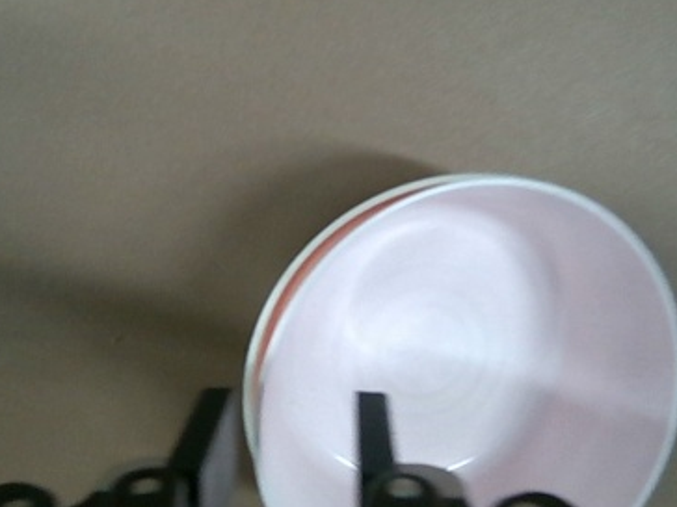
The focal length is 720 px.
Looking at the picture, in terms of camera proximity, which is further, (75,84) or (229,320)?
(229,320)

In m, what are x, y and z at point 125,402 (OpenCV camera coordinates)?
(-0.065, 0.045, 0.223)

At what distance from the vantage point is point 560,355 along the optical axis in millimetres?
213

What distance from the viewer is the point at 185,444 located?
0.139 metres

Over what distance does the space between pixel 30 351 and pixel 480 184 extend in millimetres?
140

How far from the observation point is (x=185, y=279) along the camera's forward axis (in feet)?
0.709

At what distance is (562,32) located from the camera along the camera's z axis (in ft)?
0.692

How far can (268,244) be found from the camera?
0.710 feet

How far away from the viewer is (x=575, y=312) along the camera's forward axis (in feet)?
0.683

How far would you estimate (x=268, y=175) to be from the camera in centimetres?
21.1

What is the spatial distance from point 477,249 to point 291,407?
0.069 m

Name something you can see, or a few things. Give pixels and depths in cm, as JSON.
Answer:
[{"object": "pink bowl", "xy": [482, 331], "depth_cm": 21.4}]

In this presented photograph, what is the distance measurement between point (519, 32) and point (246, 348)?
12.6 centimetres

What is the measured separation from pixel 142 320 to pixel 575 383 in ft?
0.421

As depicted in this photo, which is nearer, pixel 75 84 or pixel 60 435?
pixel 75 84

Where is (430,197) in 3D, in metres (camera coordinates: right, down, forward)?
(0.025, -0.016, 0.199)

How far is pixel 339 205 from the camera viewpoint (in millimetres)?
216
